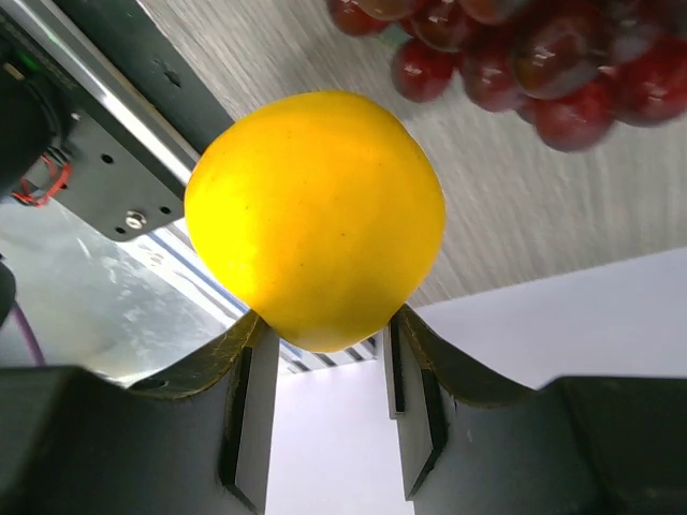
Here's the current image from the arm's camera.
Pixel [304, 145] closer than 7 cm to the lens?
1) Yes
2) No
2) No
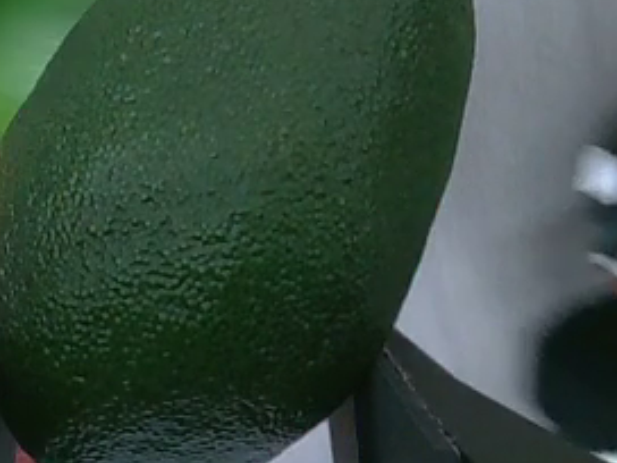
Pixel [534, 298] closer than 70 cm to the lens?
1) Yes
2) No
1) Yes
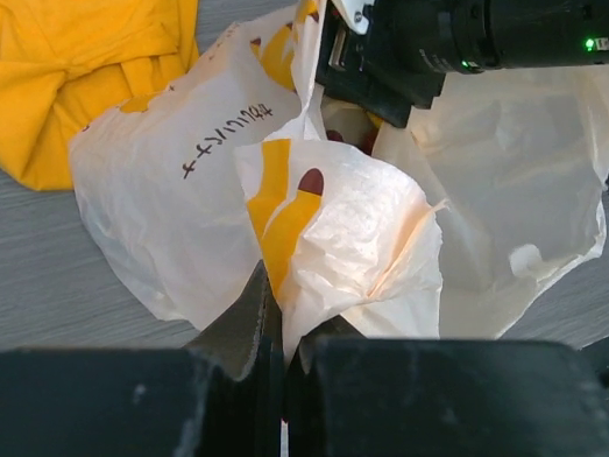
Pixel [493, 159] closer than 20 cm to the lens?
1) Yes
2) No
2) No
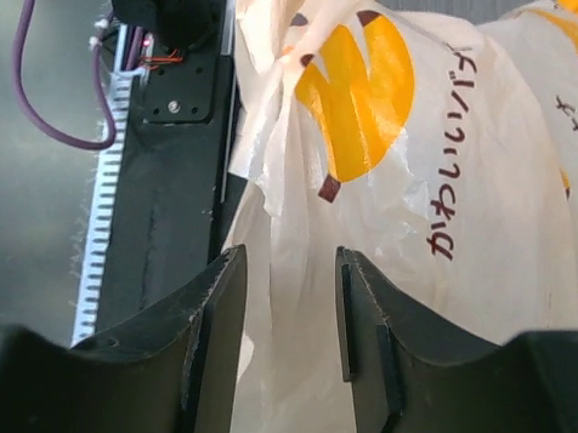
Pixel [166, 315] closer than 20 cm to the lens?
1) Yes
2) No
1) Yes
